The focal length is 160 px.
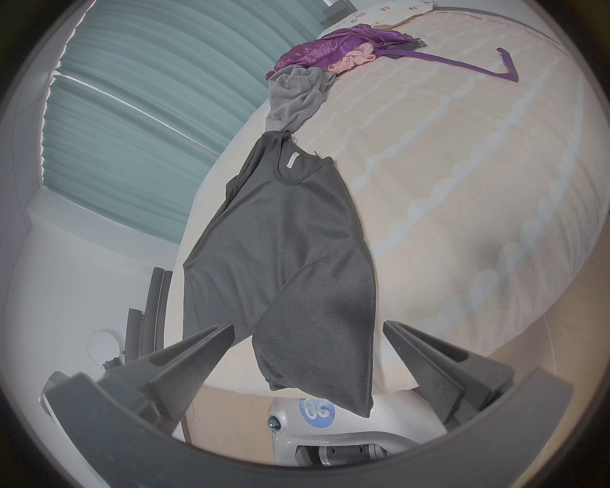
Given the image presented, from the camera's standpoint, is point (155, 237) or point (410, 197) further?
point (155, 237)

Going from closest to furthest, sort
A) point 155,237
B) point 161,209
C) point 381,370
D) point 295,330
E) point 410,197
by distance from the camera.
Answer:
point 381,370, point 410,197, point 295,330, point 161,209, point 155,237

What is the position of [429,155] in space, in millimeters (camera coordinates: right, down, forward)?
(124, -88, 126)

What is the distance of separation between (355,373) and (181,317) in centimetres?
65.3

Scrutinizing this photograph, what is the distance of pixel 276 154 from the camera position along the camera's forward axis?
1.073 feet

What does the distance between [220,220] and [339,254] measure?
0.400 m

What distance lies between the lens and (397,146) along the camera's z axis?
0.153m

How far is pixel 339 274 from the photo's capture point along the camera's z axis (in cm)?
14.6

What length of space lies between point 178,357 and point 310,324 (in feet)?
0.380

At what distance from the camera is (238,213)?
35.8 cm

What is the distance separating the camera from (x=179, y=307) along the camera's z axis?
536 mm

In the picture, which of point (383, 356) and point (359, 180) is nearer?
point (383, 356)

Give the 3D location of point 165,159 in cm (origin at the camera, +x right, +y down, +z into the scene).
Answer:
(-142.7, -86.2, 123.8)

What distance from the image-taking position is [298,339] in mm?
146

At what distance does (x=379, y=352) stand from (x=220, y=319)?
274 millimetres

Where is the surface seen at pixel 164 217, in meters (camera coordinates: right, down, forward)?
(-1.897, -0.358, 1.765)

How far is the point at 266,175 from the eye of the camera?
0.329 meters

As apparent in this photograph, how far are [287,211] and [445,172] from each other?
0.199m

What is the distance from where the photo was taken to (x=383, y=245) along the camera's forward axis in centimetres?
13.6

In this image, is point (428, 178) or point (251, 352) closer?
point (428, 178)

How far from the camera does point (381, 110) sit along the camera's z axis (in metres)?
0.185

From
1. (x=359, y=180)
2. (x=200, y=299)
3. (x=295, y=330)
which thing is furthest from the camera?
(x=200, y=299)

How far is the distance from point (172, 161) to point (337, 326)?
6.641 ft
